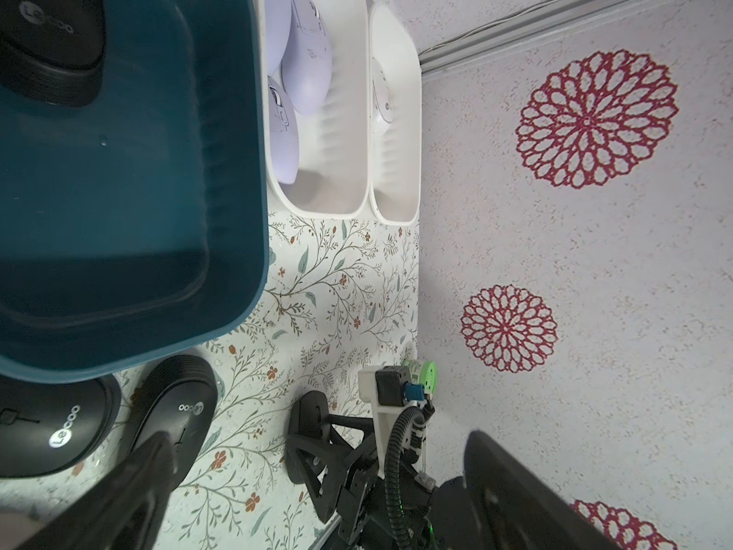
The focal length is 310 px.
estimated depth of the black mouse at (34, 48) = 5.1in
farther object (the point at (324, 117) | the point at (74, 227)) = the point at (324, 117)
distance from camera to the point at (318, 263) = 15.0in
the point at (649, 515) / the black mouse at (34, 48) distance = 38.4in
